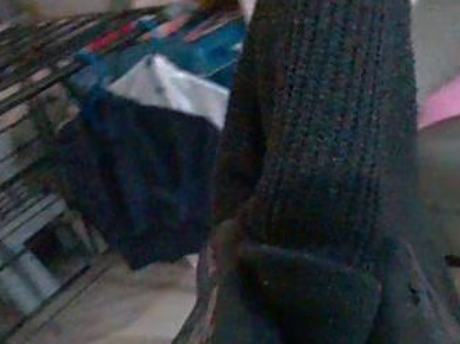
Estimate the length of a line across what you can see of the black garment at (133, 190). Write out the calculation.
Physical size ~ 28.5 cm
Edges: (126, 259), (142, 105)
Size in the image = sqrt((142 - 126)**2 + (259 - 105)**2) = 155 px
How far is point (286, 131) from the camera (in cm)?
6.8
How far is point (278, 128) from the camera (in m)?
0.069
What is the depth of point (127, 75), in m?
1.051
